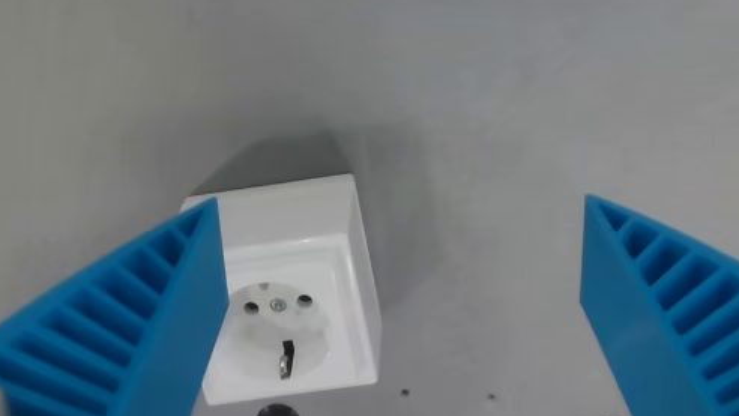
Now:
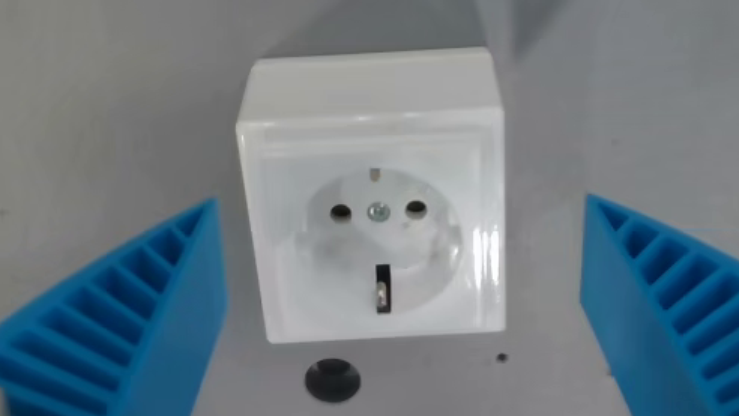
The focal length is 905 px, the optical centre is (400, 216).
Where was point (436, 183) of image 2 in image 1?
[306, 289]
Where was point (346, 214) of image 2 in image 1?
[254, 308]
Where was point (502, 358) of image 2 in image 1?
[405, 394]
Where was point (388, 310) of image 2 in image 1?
[289, 375]
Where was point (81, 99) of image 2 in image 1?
[65, 236]
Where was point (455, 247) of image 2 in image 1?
[327, 328]
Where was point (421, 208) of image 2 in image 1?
[308, 299]
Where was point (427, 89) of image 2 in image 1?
[299, 219]
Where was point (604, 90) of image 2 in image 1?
[444, 195]
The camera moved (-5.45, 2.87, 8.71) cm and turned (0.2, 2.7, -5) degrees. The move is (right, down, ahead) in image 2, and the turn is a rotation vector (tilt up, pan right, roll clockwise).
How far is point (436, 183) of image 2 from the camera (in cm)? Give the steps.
Match in image 1: (306, 289)
Lens distortion: small
With the camera's turn undone = (306, 289) rotated by (-0.2, -2.7, 5) degrees = (256, 282)
Disparity in x = 256 - 436 = -180 px
Pixels from centre = 256 - 400 = -144 px
Depth = (focal length * move right - pixels from centre * move ahead) / disparity = (905 * (-5.45) - (-144) * 8.71) / (-180) = (-4932.25 - (-1254.24)) / (-180) = -3678.01 / (-180) = 20.4 cm
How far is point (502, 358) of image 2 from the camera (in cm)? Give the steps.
Match in image 1: (405, 394)
Lens distortion: small
With the camera's turn undone = (405, 394) rotated by (-0.2, -2.7, 5) degrees = (347, 395)
Disparity in x = 347 - 502 = -155 px
Pixels from centre = 347 - 400 = -53 px
Depth = (focal length * move right - pixels from centre * move ahead) / disparity = (905 * (-5.45) - (-53) * 8.71) / (-155) = (-4932.25 - (-461.63)) / (-155) = -4470.62 / (-155) = 28.8 cm
